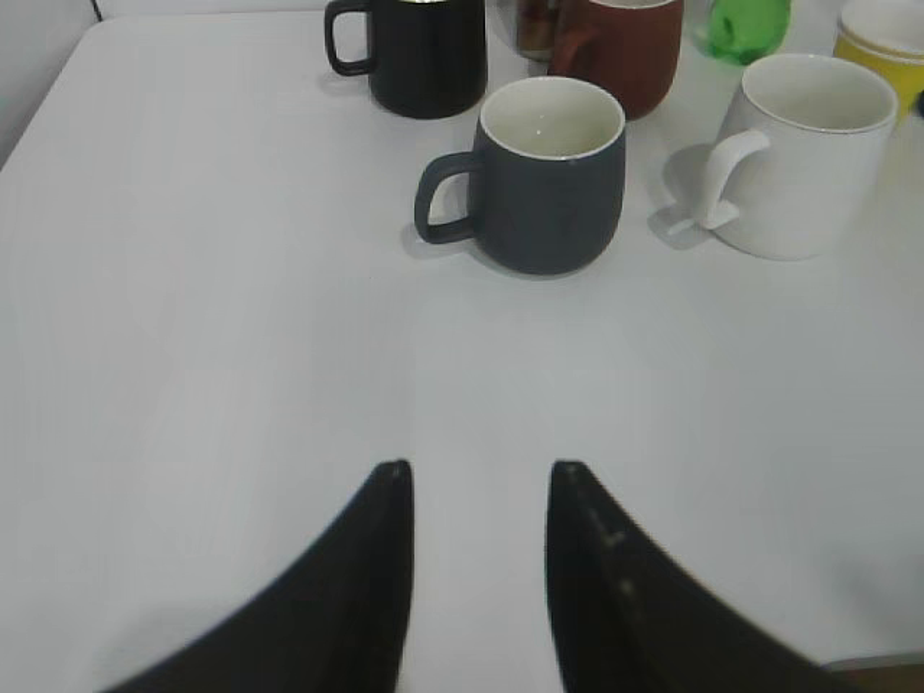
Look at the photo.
The real-world width of the white mug located at (803, 152) is close to 3.4 inches.
Comparing the white mug located at (803, 152) with the reddish-brown mug located at (625, 51), the nearer to the camera is the white mug.
Of the pair the black cup and the smaller glossy black mug located at (426, 57), the one farther out is the smaller glossy black mug.
